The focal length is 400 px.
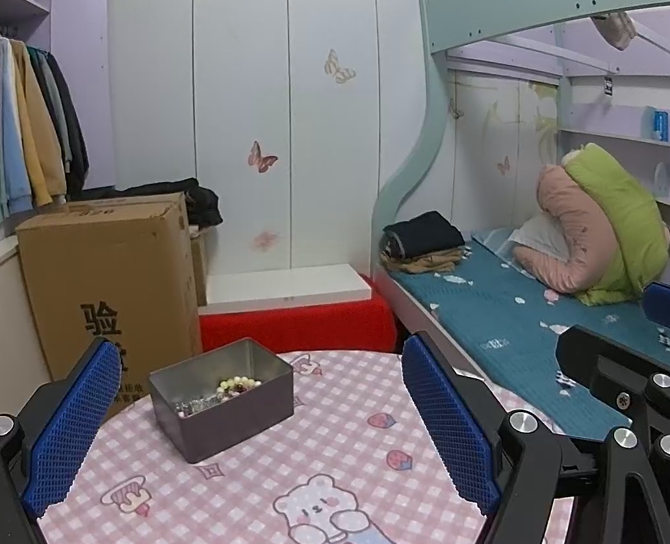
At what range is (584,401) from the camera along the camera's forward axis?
0.840m

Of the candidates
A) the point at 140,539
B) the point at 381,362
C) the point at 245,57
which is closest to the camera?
the point at 140,539

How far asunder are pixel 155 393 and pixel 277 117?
4.593 ft

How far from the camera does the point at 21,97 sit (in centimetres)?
83.3

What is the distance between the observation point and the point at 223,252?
1695mm

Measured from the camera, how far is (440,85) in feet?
5.447

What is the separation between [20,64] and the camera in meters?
0.821

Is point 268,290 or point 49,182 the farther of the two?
point 268,290

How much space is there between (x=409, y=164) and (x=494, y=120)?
21.61 inches

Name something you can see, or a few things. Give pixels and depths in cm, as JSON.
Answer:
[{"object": "cardboard carton", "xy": [108, 272], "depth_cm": 89.2}, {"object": "round tabletop", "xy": [264, 533], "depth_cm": 29.9}, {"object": "open grey tin box", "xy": [245, 420], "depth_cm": 40.2}]

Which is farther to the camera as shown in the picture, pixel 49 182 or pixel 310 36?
pixel 310 36

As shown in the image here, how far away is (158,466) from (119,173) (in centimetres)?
143.4

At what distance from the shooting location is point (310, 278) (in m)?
1.687

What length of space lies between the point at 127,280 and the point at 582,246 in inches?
60.67

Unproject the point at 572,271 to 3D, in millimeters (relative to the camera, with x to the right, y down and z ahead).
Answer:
(934, 17, 1370)

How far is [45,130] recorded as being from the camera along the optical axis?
95.2 centimetres

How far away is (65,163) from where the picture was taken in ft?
3.767

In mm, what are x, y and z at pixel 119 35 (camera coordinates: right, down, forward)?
(-836, -962, 1246)
